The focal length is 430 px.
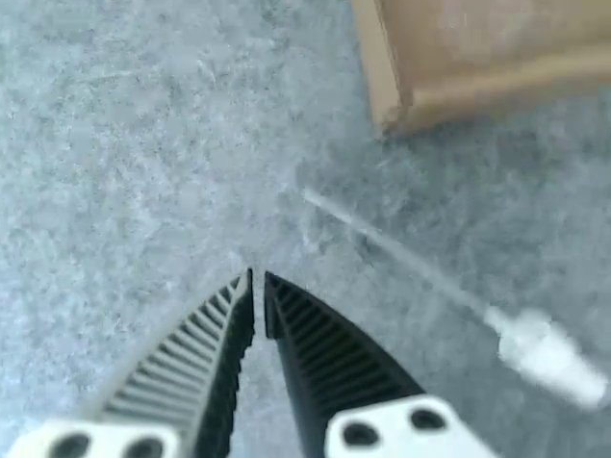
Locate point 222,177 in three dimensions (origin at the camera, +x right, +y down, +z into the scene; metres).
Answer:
(-0.043, -0.026, 0.223)

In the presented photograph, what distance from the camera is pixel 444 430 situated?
7.4 centimetres

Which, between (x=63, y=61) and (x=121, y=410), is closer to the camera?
(x=121, y=410)

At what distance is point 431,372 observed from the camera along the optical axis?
211 mm

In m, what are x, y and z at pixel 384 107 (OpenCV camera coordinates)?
(0.036, -0.056, 0.201)

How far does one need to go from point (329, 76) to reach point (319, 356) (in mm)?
163

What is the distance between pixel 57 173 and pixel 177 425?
0.20m

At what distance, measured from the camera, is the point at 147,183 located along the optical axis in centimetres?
22.6

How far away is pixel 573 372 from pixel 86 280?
24.6 cm

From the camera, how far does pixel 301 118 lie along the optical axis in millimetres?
222

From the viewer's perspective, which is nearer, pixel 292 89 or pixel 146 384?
pixel 146 384

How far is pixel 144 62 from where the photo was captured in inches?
9.04

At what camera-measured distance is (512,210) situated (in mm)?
212

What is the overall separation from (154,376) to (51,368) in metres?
0.17

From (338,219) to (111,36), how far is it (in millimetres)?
155

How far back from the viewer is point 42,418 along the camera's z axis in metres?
0.23

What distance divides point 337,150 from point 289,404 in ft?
0.42

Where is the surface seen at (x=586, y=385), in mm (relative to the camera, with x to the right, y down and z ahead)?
(133, 74, 206)

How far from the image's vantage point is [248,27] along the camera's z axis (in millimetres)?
226

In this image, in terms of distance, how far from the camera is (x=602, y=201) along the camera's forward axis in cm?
20.9
